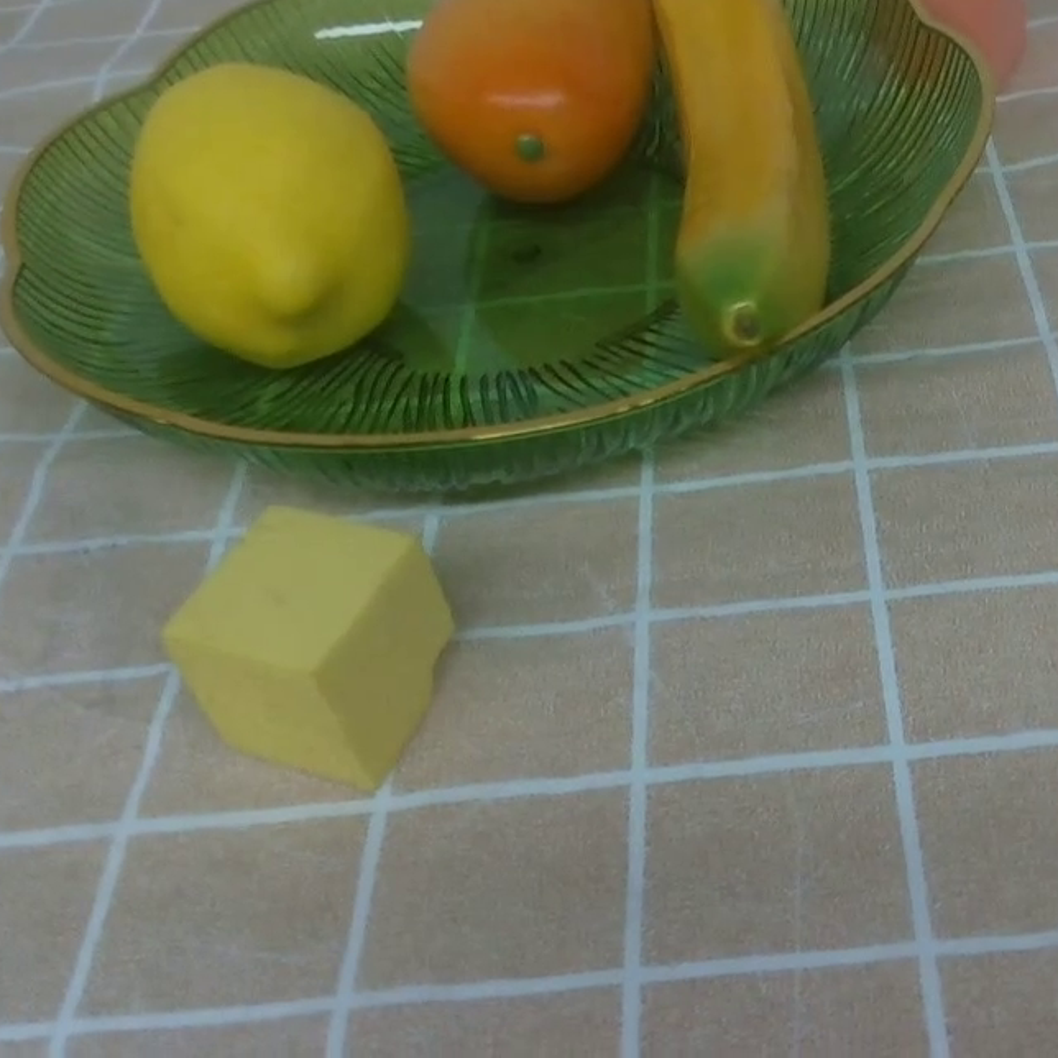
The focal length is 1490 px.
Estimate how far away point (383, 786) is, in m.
0.280
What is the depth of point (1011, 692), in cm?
27.5
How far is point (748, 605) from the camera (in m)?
0.300
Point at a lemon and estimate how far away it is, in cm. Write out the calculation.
Pixel: (270, 222)
Edge pixels: (219, 65), (317, 358)
Size in the image = sqrt((317 - 219)**2 + (358 - 65)**2) = 309 px
Real size ~ 7.4 cm
Depth = focal length * real size / size in the image = 1490 * 7.4 / 309 = 35.7 cm
